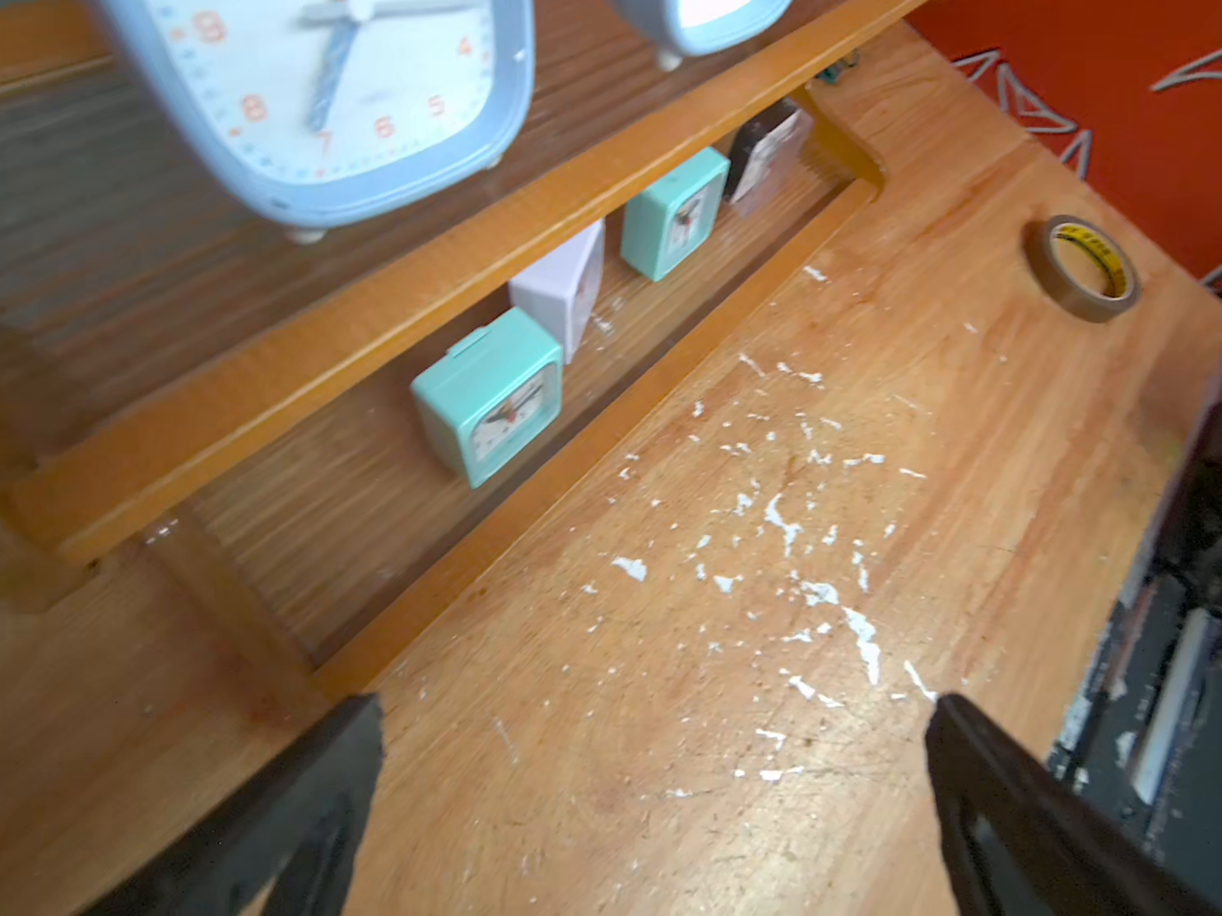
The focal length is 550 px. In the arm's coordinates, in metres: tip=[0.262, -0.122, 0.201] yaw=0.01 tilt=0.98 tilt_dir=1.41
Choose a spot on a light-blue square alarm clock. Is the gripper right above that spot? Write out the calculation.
Light-blue square alarm clock: pixel (328, 53)
Spot straight below the gripper: (549, 720)
Gap right in the picture ≈ -0.081 m
Gap up in the picture ≈ 0.133 m
Picture right, in the arm's axes = (cos(yaw), sin(yaw)) = (cos(0.01), sin(0.01)) = (1.000, 0.010)
Picture up, in the arm's axes = (-sin(yaw), cos(yaw)) = (-0.010, 1.000)
Move = gap right * picture right + gap up * picture up = -0.081 * (1.000, 0.010) + 0.133 * (-0.010, 1.000) = (-0.082, 0.132) m
New position = tip + move = (0.262, -0.122) + (-0.082, 0.132) = (0.180, 0.010) m
Length of the move = sqrt((-0.082)^2 + 0.132^2) = 0.155 m
Lined up (within 0.02 m)? 0.155 >= 0.02, so no
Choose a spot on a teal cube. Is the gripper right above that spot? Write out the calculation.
Teal cube: pixel (668, 218)
Spot straight below the gripper: (549, 720)
Gap right in the picture ≈ 0.042 m
Gap up in the picture ≈ 0.233 m
Picture right, in the arm's axes = (cos(yaw), sin(yaw)) = (cos(0.01), sin(0.01)) = (1.000, 0.010)
Picture up, in the arm's axes = (-sin(yaw), cos(yaw)) = (-0.010, 1.000)
Move = gap right * picture right + gap up * picture up = 0.042 * (1.000, 0.010) + 0.233 * (-0.010, 1.000) = (0.040, 0.233) m
New position = tip + move = (0.262, -0.122) + (0.040, 0.233) = (0.302, 0.111) m
Length of the move = sqrt(0.040^2 + 0.233^2) = 0.236 m
Lined up (within 0.02 m)? 0.236 >= 0.02, so no
